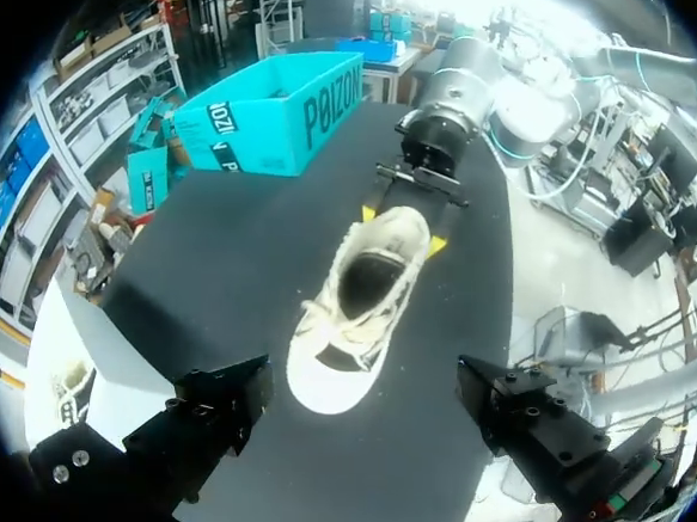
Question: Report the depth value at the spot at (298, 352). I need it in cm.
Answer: Looks like 21.8 cm.

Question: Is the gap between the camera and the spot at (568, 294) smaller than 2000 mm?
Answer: yes

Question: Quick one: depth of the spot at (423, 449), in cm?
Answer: I'd estimate 21.0 cm.

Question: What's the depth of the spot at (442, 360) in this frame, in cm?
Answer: Its depth is about 26.4 cm.

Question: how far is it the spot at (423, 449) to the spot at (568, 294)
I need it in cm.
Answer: Straight line: 148.0 cm.

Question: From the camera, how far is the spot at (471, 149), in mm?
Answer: 497 mm from the camera.

